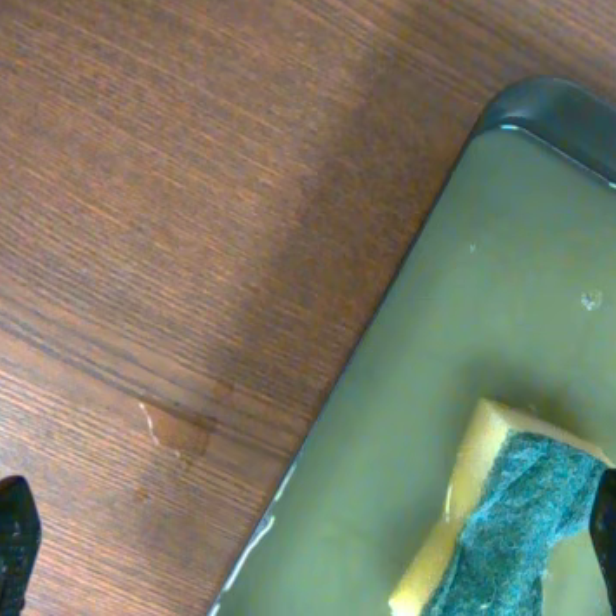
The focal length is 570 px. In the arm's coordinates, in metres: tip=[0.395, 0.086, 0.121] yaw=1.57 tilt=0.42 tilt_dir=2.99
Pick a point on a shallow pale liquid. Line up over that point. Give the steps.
Shallow pale liquid: at (563, 311)
Spot straight below the gripper: (295, 375)
Offset right in the image ≈ 0.109 m
Offset up in the image ≈ 0.026 m
Image right, in the arm's axes = (cos(yaw), sin(yaw)) = (cos(1.57), sin(1.57)) = (0.001, 1.000)
Image up, in the arm's axes = (-sin(yaw), cos(yaw)) = (-1.000, 0.001)
Move = offset right · image right + offset up · image up = 0.109 · (0.001, 1.000) + 0.026 · (-1.000, 0.001) = (-0.026, 0.109) m
New position = tip + move = (0.395, 0.086) + (-0.026, 0.109) = (0.369, 0.195) m
Distance to move = √((-0.026)² + 0.109²) = 0.112 m
Lined up before moving (within 0.02 m)? 0.112 ≥ 0.02, so no
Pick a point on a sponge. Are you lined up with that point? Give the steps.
Sponge: at (528, 471)
Spot straight below the gripper: (295, 375)
Offset right in the image ≈ 0.084 m
Offset up in the image ≈ -0.030 m
Image right, in the arm's axes = (cos(yaw), sin(yaw)) = (cos(1.57), sin(1.57)) = (0.001, 1.000)
Image up, in the arm's axes = (-sin(yaw), cos(yaw)) = (-1.000, 0.001)
Move = offset right · image right + offset up · image up = 0.084 · (0.001, 1.000) + (-0.030) · (-1.000, 0.001) = (0.030, 0.084) m
New position = tip + move = (0.395, 0.086) + (0.030, 0.084) = (0.425, 0.170) m
Distance to move = √(0.030² + 0.084²) = 0.089 m
Lined up (within 0.02 m)? 0.089 ≥ 0.02, so no
